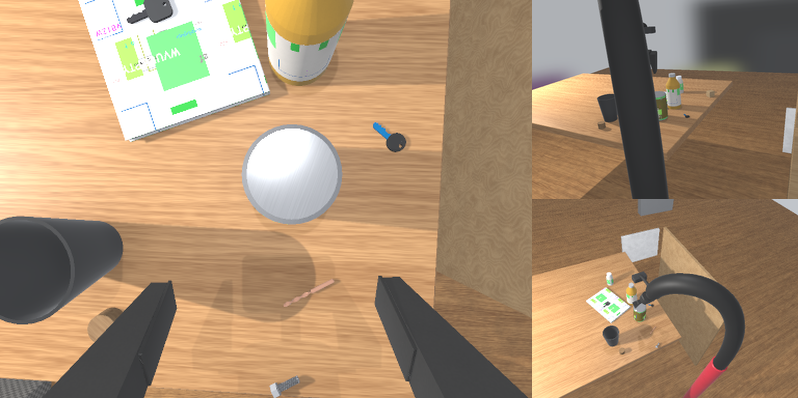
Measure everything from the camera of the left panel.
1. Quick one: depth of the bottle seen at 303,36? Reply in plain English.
The bottle seen at 303,36 lies at roughly 9.4 in from the camera.
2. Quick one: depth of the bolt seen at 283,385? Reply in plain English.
The bolt seen at 283,385 lies at roughly 13.6 in from the camera.
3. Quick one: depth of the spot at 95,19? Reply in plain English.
The spot at 95,19 lies at roughly 13.5 in from the camera.
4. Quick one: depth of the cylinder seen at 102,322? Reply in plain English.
The cylinder seen at 102,322 lies at roughly 13.2 in from the camera.
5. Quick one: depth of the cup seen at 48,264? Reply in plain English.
The cup seen at 48,264 lies at roughly 12.7 in from the camera.
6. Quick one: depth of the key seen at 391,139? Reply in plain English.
The key seen at 391,139 lies at roughly 13.5 in from the camera.
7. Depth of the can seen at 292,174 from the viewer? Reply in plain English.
The image puts the can seen at 292,174 at a depth of 9.5 in.
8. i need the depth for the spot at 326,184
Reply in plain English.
The scene depth at the spot at 326,184 is 9.4 in.
